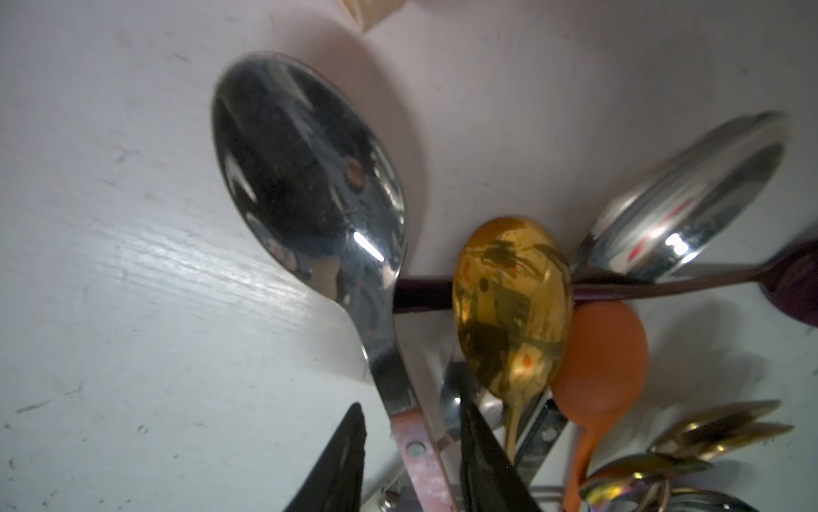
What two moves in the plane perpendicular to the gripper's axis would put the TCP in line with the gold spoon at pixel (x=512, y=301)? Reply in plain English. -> Slide 3.0 cm to the right and 3.9 cm up.
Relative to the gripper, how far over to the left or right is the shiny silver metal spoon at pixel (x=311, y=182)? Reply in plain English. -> Just about 2.4 cm to the left.
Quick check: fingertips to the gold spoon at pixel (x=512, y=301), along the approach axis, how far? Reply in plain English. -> Still 0.7 cm.
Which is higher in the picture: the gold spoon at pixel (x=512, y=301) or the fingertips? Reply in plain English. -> In the picture, the gold spoon at pixel (x=512, y=301) appears higher than the fingertips.
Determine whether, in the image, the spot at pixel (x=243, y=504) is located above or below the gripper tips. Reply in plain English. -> The spot at pixel (x=243, y=504) appears below the gripper tips in the image.
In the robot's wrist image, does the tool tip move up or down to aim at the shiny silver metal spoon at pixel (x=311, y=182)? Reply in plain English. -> Go up.
